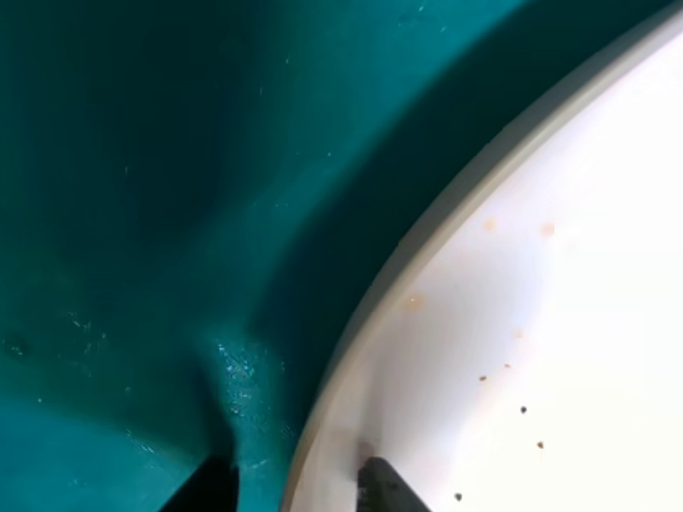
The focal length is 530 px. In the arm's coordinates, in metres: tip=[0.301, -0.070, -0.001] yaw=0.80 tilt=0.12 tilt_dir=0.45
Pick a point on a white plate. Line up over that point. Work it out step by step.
White plate: at (592, 293)
Spot straight below the gripper: (291, 480)
Error right in the image ≈ 0.049 m
Error up in the image ≈ 0.036 m
Image right, in the arm's axes = (cos(yaw), sin(yaw)) = (cos(0.80), sin(0.80)) = (0.697, 0.717)
Image up, in the arm's axes = (-sin(yaw), cos(yaw)) = (-0.717, 0.697)
Move = error right × image right + error up × image up = 0.049 × (0.697, 0.717) + 0.036 × (-0.717, 0.697) = (0.008, 0.060) m
Goal = tip + move = (0.301, -0.070) + (0.008, 0.060) = (0.309, -0.010) m
Length of the move = √(0.008² + 0.060²) = 0.061 m
Lined up to begin with (within 0.02 m)? 0.061 ≥ 0.02, so no
